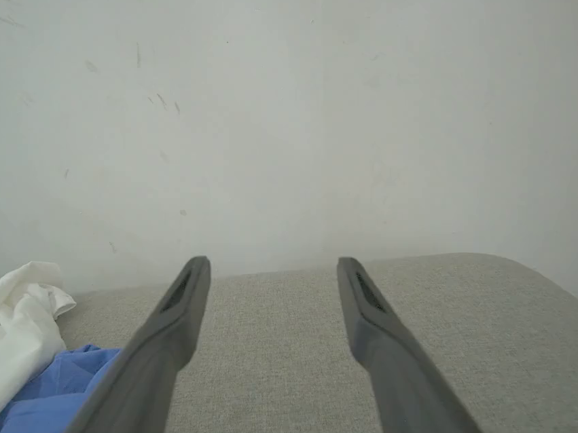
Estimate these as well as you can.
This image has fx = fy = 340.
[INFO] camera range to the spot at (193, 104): 450 millimetres.
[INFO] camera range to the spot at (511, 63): 460 millimetres.
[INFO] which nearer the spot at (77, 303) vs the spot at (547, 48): The spot at (77, 303).
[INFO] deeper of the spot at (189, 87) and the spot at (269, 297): The spot at (189, 87).
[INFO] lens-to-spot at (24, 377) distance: 229 millimetres.
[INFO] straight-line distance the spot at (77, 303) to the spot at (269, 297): 230 millimetres.
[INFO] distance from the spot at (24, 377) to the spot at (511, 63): 634 millimetres.
